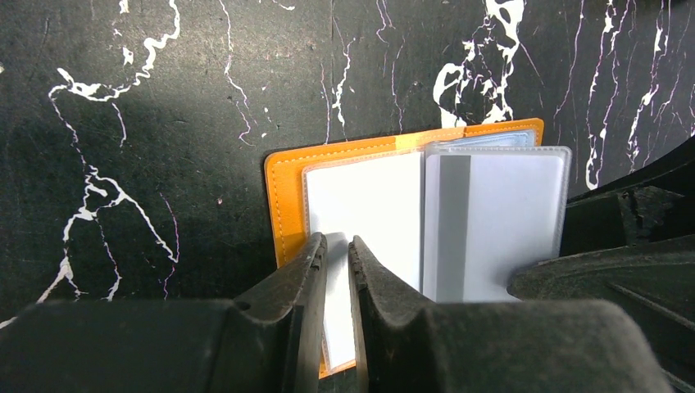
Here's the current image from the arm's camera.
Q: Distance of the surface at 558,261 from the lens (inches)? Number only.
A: 5.8
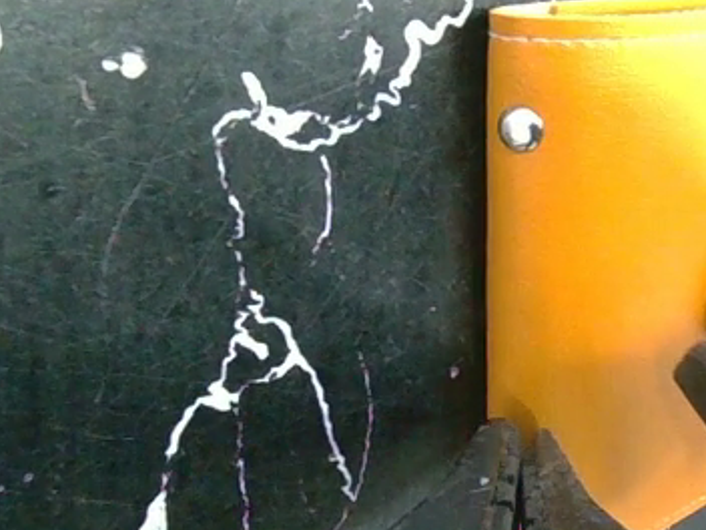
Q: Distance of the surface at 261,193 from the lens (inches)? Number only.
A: 4.7
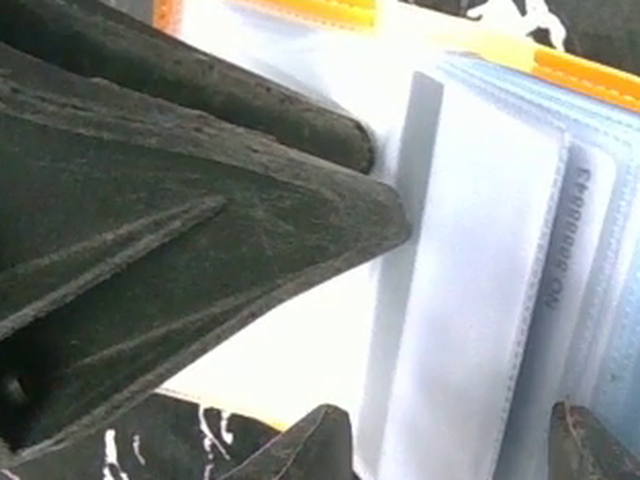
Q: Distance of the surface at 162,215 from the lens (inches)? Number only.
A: 6.0
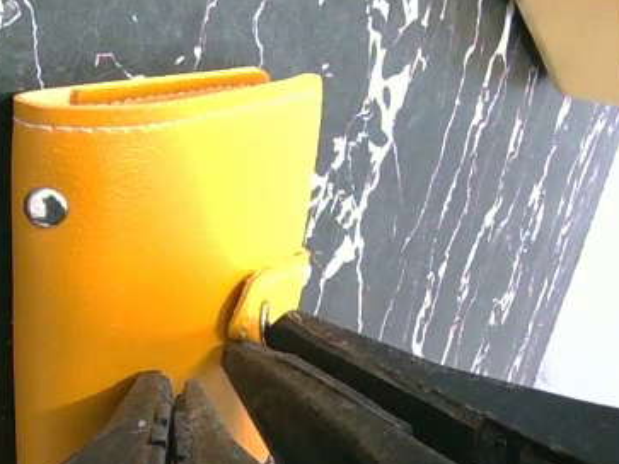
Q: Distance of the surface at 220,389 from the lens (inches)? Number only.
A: 6.2
